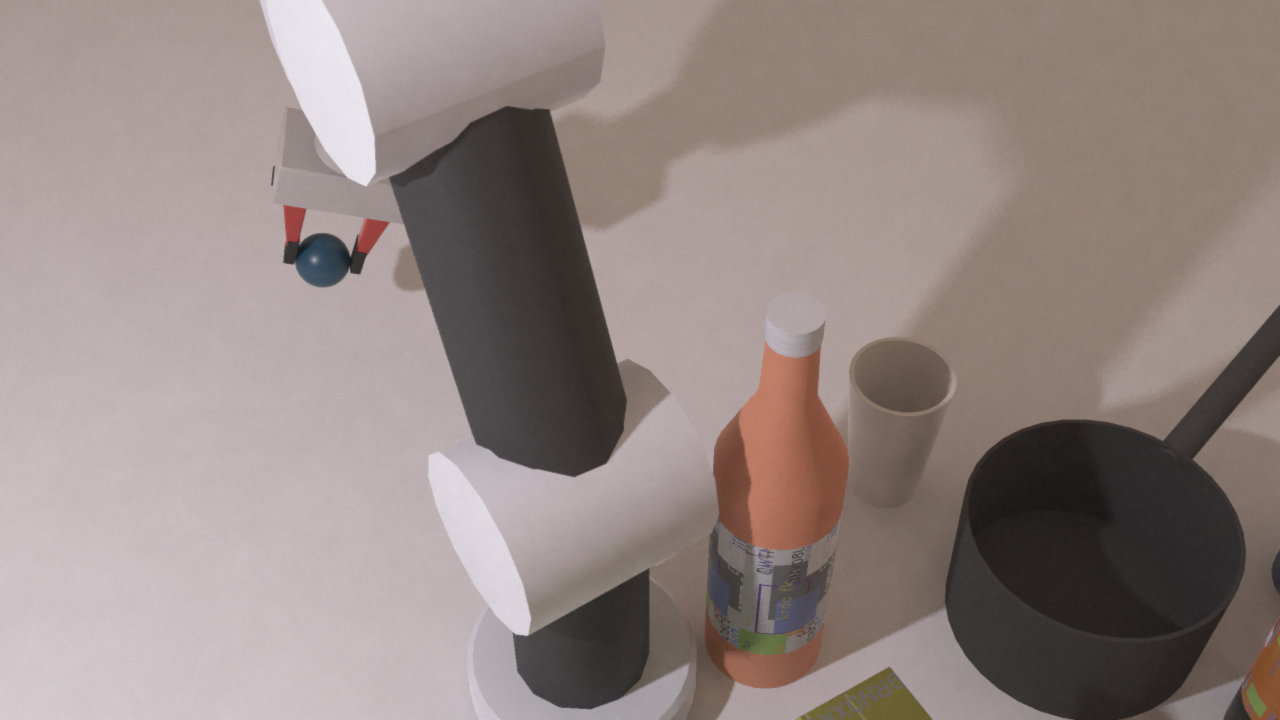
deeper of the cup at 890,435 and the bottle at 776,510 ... The cup
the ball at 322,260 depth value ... 105.3 cm
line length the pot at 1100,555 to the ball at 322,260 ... 57.8 cm
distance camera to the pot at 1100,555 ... 100.4 cm
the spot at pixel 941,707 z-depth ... 93.1 cm
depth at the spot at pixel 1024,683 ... 91.6 cm
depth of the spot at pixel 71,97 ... 136.3 cm
